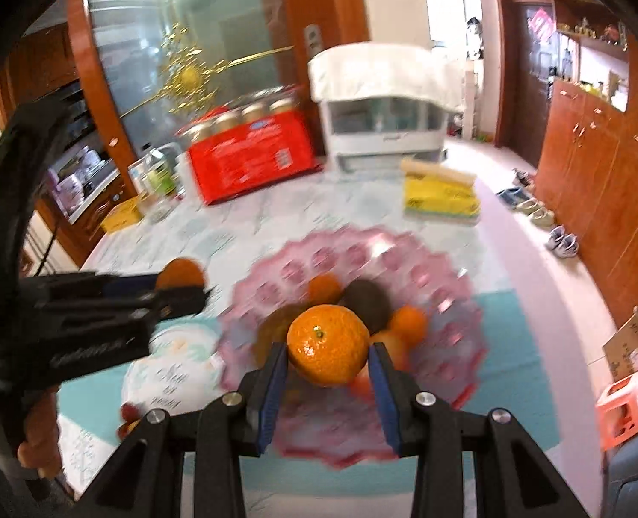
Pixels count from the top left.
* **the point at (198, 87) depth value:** 564 millimeters.
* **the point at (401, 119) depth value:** 458 millimeters.
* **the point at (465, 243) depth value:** 378 millimeters.
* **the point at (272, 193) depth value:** 581 millimeters.
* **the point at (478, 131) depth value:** 2515 millimeters.
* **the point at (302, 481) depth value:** 191 millimeters.
